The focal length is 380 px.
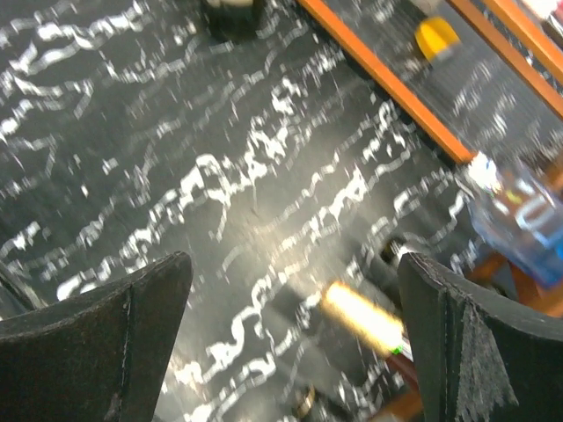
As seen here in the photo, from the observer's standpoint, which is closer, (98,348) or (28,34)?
(98,348)

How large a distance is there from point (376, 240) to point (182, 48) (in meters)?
0.311

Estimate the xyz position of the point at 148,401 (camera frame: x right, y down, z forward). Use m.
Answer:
(-0.039, 0.056, 0.114)

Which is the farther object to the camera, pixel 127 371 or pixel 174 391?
pixel 174 391

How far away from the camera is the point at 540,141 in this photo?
19.13 inches

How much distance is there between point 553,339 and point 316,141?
0.403m

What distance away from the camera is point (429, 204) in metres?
0.449

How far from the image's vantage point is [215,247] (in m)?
0.407

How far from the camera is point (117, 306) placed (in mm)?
96

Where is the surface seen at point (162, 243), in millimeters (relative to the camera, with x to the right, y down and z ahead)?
(-121, 34, 402)

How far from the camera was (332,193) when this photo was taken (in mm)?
435

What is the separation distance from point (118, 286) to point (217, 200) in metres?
0.313

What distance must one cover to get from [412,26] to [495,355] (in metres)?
0.519

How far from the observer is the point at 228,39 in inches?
17.86

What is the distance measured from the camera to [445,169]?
0.461 metres

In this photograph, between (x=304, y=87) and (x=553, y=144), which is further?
(x=553, y=144)

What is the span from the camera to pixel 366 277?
422 millimetres
